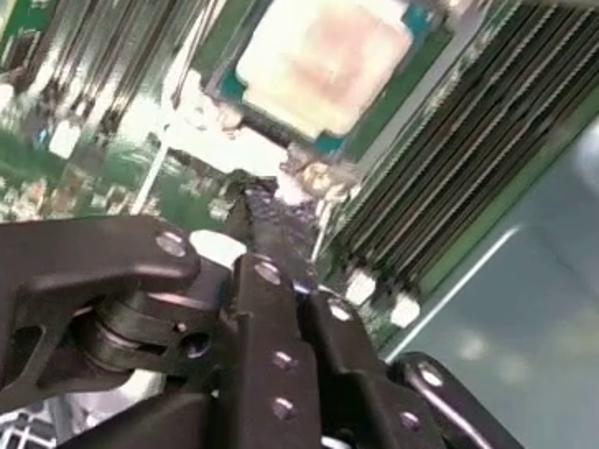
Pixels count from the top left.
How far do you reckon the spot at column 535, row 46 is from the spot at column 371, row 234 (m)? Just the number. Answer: 0.079
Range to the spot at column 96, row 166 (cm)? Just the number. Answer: 22.4
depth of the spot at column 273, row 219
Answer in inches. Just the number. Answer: 6.2
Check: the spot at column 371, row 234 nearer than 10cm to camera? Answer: no
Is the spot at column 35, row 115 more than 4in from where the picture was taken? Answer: yes
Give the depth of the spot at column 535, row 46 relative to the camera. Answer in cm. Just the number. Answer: 21.8
